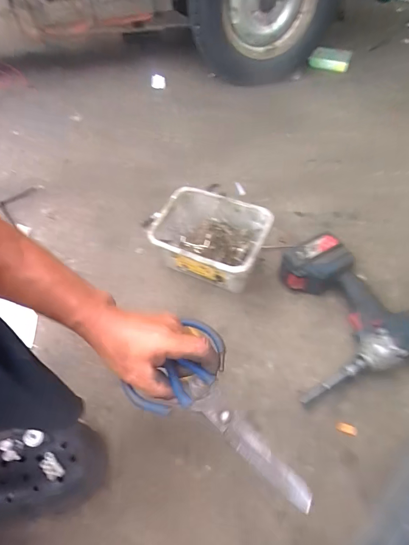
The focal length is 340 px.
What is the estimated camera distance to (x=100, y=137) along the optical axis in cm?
103.0

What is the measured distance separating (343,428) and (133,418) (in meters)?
0.294

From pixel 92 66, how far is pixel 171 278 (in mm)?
1071

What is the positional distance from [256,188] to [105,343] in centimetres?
63.7

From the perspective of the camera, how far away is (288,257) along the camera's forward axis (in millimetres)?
588

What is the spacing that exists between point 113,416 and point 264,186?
2.091ft

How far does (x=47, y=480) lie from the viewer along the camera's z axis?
39.3cm

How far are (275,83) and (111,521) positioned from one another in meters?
1.443

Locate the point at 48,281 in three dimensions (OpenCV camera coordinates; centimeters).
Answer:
(-15.0, 0.9, 32.6)

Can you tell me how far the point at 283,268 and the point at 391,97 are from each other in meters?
0.815

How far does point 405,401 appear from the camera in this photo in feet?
1.639

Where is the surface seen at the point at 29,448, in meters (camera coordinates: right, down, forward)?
(-0.212, 0.213, 0.411)

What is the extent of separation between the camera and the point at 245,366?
1.736ft

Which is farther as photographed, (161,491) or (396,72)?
(396,72)

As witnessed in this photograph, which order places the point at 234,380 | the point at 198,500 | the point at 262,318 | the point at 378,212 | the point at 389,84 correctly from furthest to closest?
the point at 389,84
the point at 378,212
the point at 262,318
the point at 234,380
the point at 198,500

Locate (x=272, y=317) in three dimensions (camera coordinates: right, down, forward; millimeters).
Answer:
(117, 77, 586)

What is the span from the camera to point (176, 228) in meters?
0.652

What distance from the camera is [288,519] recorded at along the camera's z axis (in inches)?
16.20

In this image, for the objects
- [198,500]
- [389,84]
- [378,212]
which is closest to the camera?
[198,500]

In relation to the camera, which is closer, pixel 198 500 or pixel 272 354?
pixel 198 500

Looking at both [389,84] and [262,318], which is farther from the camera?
[389,84]

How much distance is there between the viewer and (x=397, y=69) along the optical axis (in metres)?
1.100

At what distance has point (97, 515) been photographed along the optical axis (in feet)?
1.366
